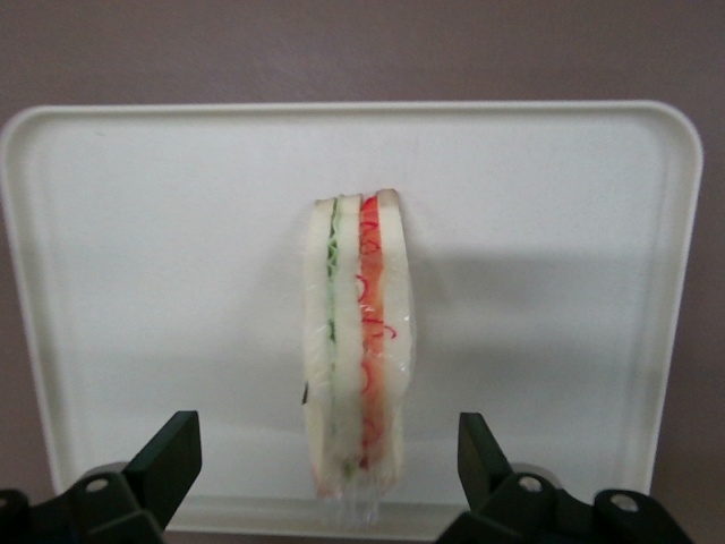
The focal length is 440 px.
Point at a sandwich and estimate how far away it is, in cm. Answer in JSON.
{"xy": [359, 353], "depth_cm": 18.5}
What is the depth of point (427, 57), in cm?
23.0
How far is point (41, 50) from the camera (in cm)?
24.1
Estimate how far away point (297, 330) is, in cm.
26.7
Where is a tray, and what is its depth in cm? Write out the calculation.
Location: (137, 249)
Edges: (25, 324), (676, 319)
Span in the image = sqrt((676 - 25)^2 + (324 - 319)^2) = 651 px
Actual span ≈ 38.7 cm
Distance from the camera = focal length * actual span / span in the image = 440 * 38.7 / 651 = 26.2 cm
